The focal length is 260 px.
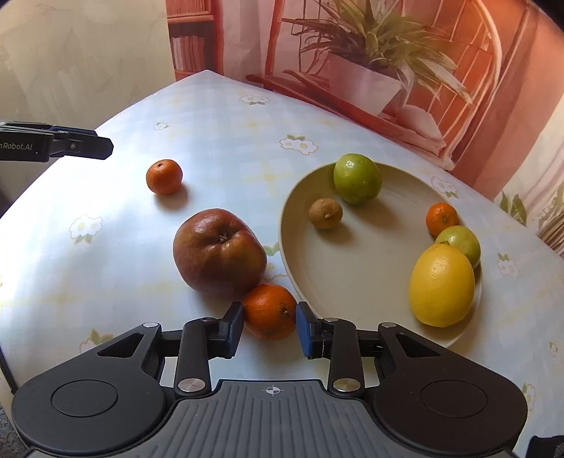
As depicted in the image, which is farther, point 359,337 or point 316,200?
point 316,200

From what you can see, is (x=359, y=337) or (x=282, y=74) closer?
(x=359, y=337)

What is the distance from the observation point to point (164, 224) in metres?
0.232

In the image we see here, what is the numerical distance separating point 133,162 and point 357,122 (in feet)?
1.278

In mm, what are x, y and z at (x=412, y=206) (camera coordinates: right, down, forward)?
(151, -43, 248)

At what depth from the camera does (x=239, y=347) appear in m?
0.178

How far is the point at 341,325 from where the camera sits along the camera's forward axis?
0.315 feet

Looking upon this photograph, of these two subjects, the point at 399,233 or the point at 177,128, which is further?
the point at 177,128

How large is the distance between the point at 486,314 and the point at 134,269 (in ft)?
1.109

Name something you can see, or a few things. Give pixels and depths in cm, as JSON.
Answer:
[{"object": "mandarin", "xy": [269, 310], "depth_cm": 14.1}, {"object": "floral tablecloth", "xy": [218, 116], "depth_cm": 33.6}]

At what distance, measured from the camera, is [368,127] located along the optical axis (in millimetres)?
430

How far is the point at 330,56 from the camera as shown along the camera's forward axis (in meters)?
0.372

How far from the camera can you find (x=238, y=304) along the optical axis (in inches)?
5.54

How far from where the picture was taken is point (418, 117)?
35.7 centimetres

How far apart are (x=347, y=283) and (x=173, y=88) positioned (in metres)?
0.444

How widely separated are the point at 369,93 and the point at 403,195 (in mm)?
250

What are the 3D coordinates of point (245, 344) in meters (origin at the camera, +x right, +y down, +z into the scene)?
(-0.018, 0.070, 0.180)

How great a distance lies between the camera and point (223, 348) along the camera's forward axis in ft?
0.326
